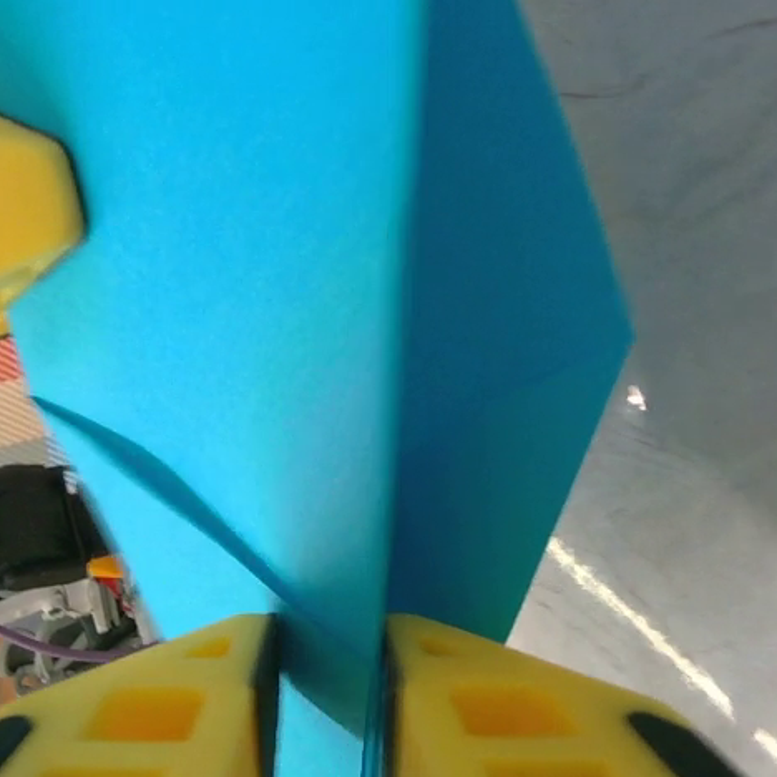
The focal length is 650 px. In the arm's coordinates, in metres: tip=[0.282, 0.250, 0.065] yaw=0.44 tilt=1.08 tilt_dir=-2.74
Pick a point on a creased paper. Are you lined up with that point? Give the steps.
Creased paper: pixel (291, 299)
Spot straight below the gripper: (324, 646)
Offset right in the picture ≈ -0.007 m
Offset up in the picture ≈ 0.049 m
Picture right, in the arm's axes = (cos(yaw), sin(yaw)) = (cos(0.44), sin(0.44)) = (0.905, 0.426)
Picture up, in the arm's axes = (-sin(yaw), cos(yaw)) = (-0.426, 0.905)
Move = offset right × picture right + offset up × picture up = -0.007 × (0.905, 0.426) + 0.049 × (-0.426, 0.905) = (-0.027, 0.041) m
Target = tip + move = (0.282, 0.250) + (-0.027, 0.041) = (0.255, 0.291) m
Distance to move = √((-0.027)² + 0.041²) = 0.049 m
Lined up (within 0.02 m)? 0.049 ≥ 0.02, so no
